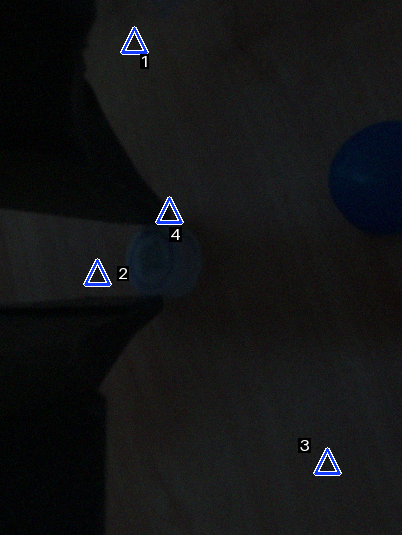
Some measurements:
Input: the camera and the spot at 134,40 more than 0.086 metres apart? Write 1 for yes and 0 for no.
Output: 1
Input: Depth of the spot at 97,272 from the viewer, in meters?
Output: 0.178 metres
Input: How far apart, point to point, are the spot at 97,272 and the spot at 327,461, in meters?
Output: 0.125 metres
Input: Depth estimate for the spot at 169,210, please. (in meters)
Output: 0.147 metres
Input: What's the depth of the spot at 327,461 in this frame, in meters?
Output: 0.112 metres
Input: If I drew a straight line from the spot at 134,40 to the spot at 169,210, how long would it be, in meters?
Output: 0.094 metres
